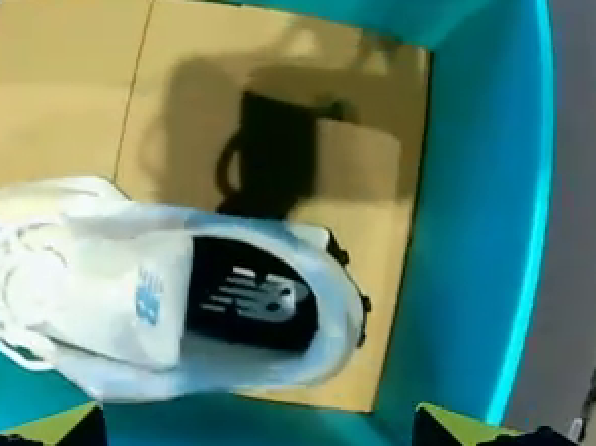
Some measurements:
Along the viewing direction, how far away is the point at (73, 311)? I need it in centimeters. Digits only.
19

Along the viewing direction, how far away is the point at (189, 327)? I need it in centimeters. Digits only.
25

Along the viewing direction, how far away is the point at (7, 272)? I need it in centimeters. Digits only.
19

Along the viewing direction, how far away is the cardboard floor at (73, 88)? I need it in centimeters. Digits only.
27

